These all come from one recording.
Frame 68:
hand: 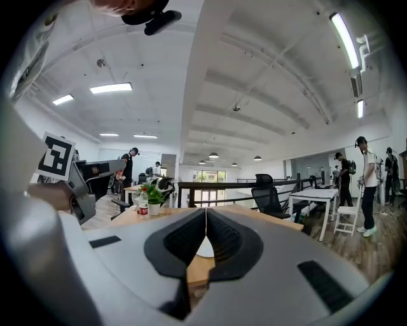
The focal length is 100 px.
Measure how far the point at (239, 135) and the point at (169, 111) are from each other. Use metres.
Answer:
Somewhere around 3.98 meters.
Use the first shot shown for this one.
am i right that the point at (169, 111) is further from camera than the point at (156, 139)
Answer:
No.
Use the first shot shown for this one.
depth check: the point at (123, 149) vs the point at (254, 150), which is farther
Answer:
The point at (254, 150) is the more distant one.
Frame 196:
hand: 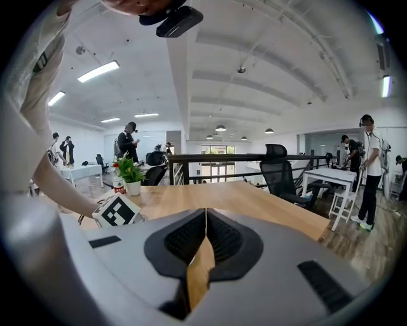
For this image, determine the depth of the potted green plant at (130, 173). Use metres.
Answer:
The camera is 0.52 meters from the potted green plant at (130, 173).
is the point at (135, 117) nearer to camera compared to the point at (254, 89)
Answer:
No.
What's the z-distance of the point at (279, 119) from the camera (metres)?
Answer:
Its depth is about 4.84 meters.
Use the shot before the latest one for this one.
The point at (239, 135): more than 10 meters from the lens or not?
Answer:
No.
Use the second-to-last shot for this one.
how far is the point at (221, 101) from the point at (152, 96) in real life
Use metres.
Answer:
About 2.50 meters, straight-line.
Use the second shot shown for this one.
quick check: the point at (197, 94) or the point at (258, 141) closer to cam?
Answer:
That would be the point at (197, 94).
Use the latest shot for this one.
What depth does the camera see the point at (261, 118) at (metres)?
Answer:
Estimated at 5.55 meters.
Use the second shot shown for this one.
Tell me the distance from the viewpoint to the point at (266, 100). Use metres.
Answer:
The depth is 3.89 meters.
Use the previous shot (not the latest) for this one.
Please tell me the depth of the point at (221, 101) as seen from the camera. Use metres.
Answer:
Approximately 3.12 meters.
